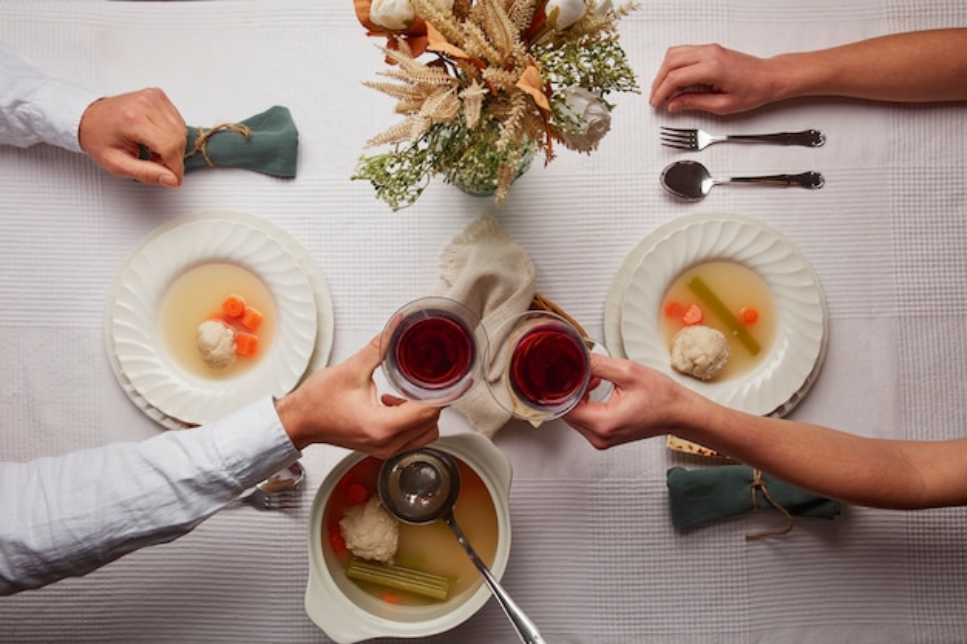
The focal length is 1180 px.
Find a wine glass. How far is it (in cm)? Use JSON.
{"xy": [542, 366], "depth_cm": 119.5}
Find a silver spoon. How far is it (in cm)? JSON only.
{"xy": [705, 181], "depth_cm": 134.6}
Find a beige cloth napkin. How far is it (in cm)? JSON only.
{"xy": [488, 297], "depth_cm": 130.1}
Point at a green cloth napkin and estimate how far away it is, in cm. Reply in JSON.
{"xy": [736, 496], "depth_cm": 132.3}
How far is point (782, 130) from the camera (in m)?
1.369
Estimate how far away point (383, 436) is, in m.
1.143
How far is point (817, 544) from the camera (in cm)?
134.4
